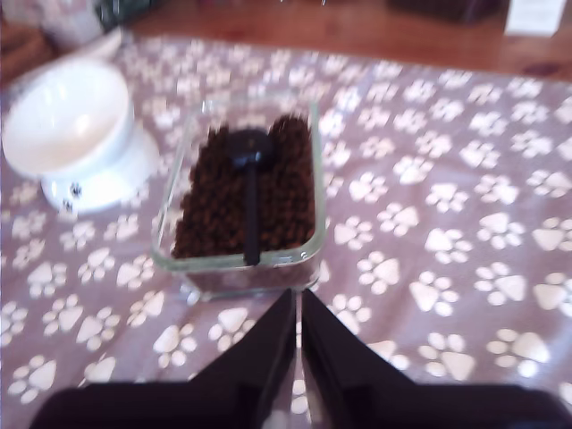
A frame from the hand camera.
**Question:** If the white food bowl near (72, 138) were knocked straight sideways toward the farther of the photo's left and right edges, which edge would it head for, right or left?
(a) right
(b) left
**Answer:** a

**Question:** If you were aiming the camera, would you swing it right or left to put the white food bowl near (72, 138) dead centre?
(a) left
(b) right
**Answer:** a

